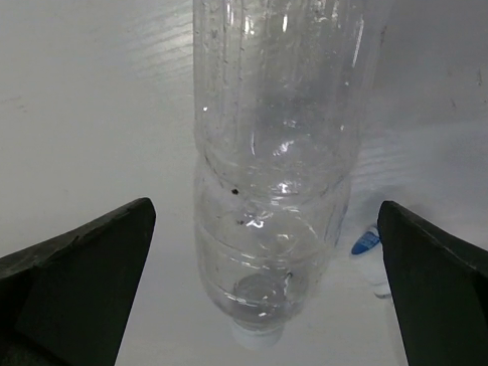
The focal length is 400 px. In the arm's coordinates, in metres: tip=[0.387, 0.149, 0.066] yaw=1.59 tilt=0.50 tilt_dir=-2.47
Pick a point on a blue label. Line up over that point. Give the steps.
Blue label: pixel (369, 239)
Spot straight below the gripper: (299, 155)
Offset right in the image ≈ 0.037 m
Offset up in the image ≈ -0.045 m
Image right, in the arm's axes = (cos(yaw), sin(yaw)) = (cos(1.59), sin(1.59)) = (-0.019, 1.000)
Image up, in the arm's axes = (-sin(yaw), cos(yaw)) = (-1.000, -0.019)
Move = offset right * image right + offset up * image up = 0.037 * (-0.019, 1.000) + (-0.045) * (-1.000, -0.019) = (0.044, 0.038) m
Goal = tip + move = (0.387, 0.149) + (0.044, 0.038) = (0.431, 0.187) m
Distance to move = sqrt(0.044^2 + 0.038^2) = 0.058 m
Already lined up (within 0.02 m)? 0.058 >= 0.02, so no
